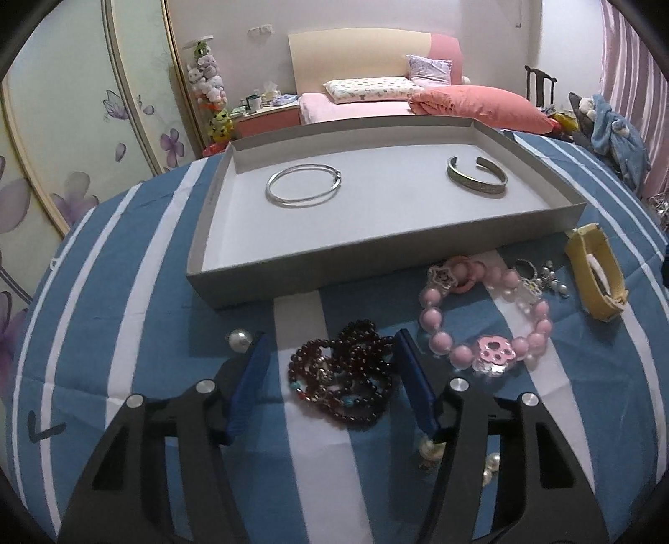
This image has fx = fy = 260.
Going straight from the spot at <191, 333> to the silver cuff near <475, 183> covers 10.2 inches.
Along the camera's viewing axis, the silver cuff near <475, 183> is 8.0 inches out.
The depth of the grey tray near <250, 288> is 5.5 inches.
Comparing how far the spot at <452, 352> and the spot at <191, 333> are from the camera, the nearer is the spot at <452, 352>.
Of the spot at <151, 175> and the spot at <319, 376>, the shallower in depth is the spot at <319, 376>.
The distance between the lens and the spot at <329, 370> is 4.5 inches.
The distance from the camera to the spot at <299, 325> is 5.5 inches.
